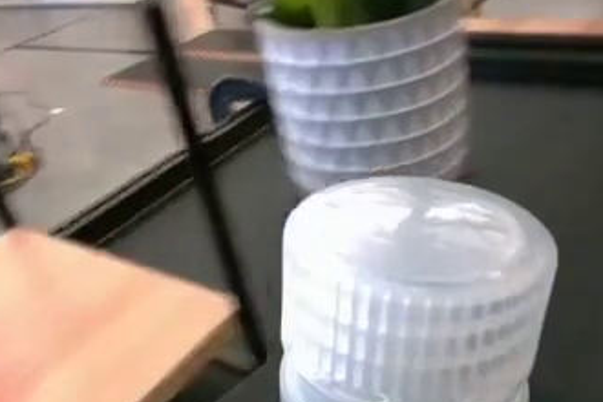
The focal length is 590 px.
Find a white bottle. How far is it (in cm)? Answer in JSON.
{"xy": [412, 375], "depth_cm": 6.7}
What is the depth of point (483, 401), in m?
0.070
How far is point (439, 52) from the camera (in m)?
0.353
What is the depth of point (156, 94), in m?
3.202
